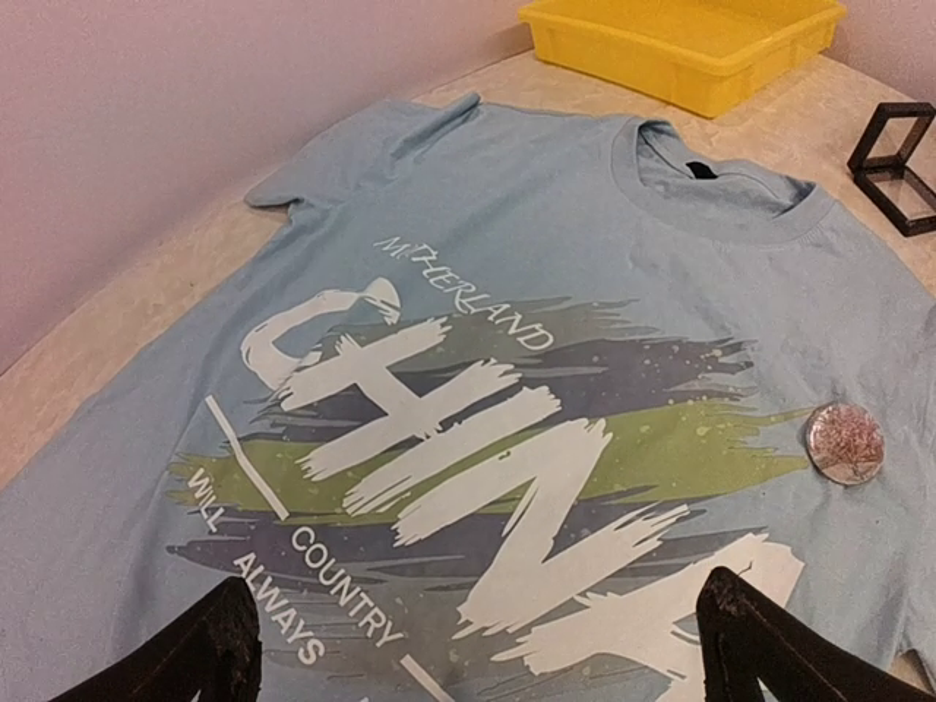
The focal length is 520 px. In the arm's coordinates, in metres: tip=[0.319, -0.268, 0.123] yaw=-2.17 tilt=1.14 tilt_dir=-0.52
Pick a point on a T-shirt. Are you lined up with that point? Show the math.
T-shirt: pixel (476, 424)
Spot straight below the gripper: (523, 653)
Offset right in the image ≈ -0.016 m
Offset up in the image ≈ 0.108 m
Image right, in the arm's axes = (cos(yaw), sin(yaw)) = (cos(-2.17), sin(-2.17)) = (-0.564, -0.826)
Image up, in the arm's axes = (-sin(yaw), cos(yaw)) = (0.826, -0.564)
Move = offset right × image right + offset up × image up = -0.016 × (-0.564, -0.826) + 0.108 × (0.826, -0.564) = (0.098, -0.048) m
Goal = tip + move = (0.319, -0.268) + (0.098, -0.048) = (0.417, -0.316) m
Length of the move = √(0.098² + (-0.048)²) = 0.109 m
Lined up (within 0.02 m)? 0.109 ≥ 0.02, so no
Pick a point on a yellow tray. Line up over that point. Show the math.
Yellow tray: pixel (699, 54)
Spot straight below the gripper: (523, 653)
Offset right in the image ≈ 0.183 m
Offset up in the image ≈ 0.373 m
Image right, in the arm's axes = (cos(yaw), sin(yaw)) = (cos(-2.17), sin(-2.17)) = (-0.564, -0.826)
Image up, in the arm's axes = (-sin(yaw), cos(yaw)) = (0.826, -0.564)
Move = offset right × image right + offset up × image up = 0.183 × (-0.564, -0.826) + 0.373 × (0.826, -0.564) = (0.205, -0.362) m
Goal = tip + move = (0.319, -0.268) + (0.205, -0.362) = (0.524, -0.630) m
Length of the move = √(0.205² + (-0.362)²) = 0.416 m
Lined up before the move (within 0.02 m)? 0.416 ≥ 0.02, so no
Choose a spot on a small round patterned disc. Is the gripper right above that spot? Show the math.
Small round patterned disc: pixel (843, 435)
Spot straight below the gripper: (523, 653)
Offset right in the image ≈ 0.160 m
Offset up in the image ≈ 0.071 m
Image right, in the arm's axes = (cos(yaw), sin(yaw)) = (cos(-2.17), sin(-2.17)) = (-0.564, -0.826)
Image up, in the arm's axes = (-sin(yaw), cos(yaw)) = (0.826, -0.564)
Move = offset right × image right + offset up × image up = 0.160 × (-0.564, -0.826) + 0.071 × (0.826, -0.564) = (-0.032, -0.172) m
Goal = tip + move = (0.319, -0.268) + (-0.032, -0.172) = (0.287, -0.440) m
Length of the move = √((-0.032)² + (-0.172)²) = 0.175 m
Lined up (within 0.02 m)? 0.175 ≥ 0.02, so no
